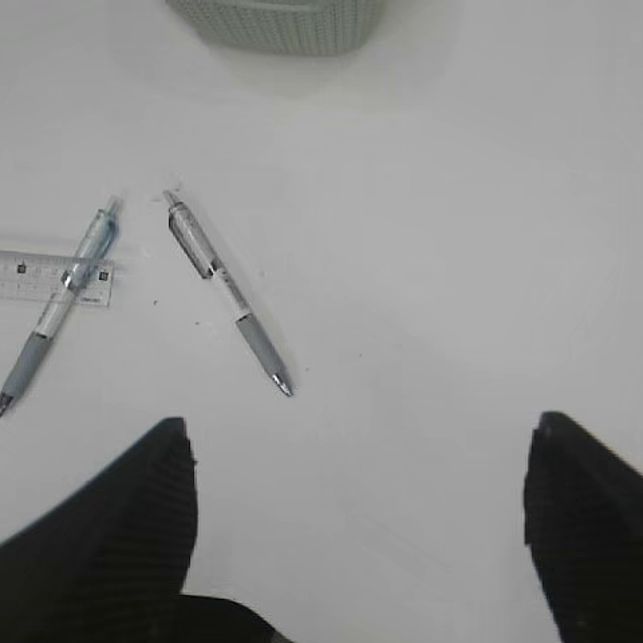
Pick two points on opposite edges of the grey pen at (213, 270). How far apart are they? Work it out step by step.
True span ≈ 14.7 cm
Endpoints: (166, 198), (293, 392)
Span in pixels = √((293 - 166)² + (392 - 198)²) = 232 px
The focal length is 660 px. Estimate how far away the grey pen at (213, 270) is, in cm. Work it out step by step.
Distance from the camera = focal length · true span / span in pixels = 660 · 14.7 / 232 = 41.8 cm
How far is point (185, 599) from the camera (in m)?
0.390
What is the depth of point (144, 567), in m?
0.094
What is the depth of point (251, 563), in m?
0.390
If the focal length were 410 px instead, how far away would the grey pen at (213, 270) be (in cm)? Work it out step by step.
Distance from the camera = focal length · true span / span in pixels = 410 · 14.7 / 232 = 26.0 cm
